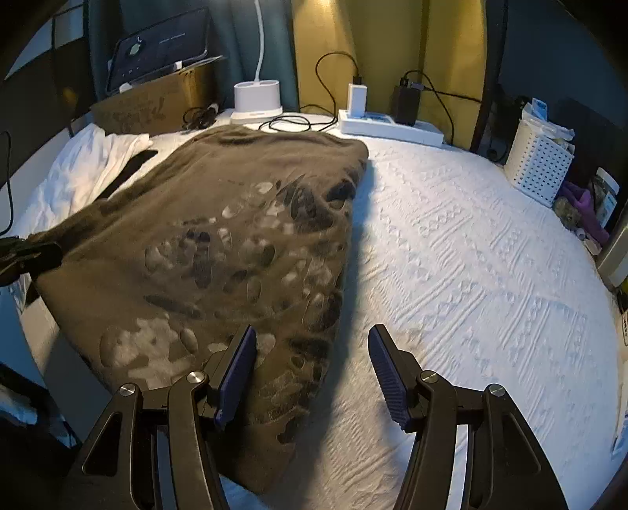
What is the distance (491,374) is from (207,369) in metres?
0.176

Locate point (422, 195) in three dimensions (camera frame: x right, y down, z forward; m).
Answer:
(0.123, -0.083, 0.244)

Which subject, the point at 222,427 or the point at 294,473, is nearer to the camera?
the point at 222,427

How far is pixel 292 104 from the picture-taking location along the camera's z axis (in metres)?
0.416

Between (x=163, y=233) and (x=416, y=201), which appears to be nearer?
(x=163, y=233)

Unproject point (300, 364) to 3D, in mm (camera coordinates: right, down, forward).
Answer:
(-6, 48, 113)

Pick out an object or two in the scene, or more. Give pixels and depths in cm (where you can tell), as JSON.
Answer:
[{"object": "garment", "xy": [236, 235], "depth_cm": 16.2}, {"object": "white basket", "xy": [538, 165]}]

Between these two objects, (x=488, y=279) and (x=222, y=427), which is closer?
(x=222, y=427)

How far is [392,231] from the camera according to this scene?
0.206m

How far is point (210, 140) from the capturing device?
0.819ft

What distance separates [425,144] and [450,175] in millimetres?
105

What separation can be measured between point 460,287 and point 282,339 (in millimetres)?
145

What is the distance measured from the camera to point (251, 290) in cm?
14.1

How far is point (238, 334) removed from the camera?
106 mm

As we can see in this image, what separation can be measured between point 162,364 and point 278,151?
0.770 feet

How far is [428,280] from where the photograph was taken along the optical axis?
0.173 m

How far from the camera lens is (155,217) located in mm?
168

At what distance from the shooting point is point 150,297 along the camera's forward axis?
13.2 cm
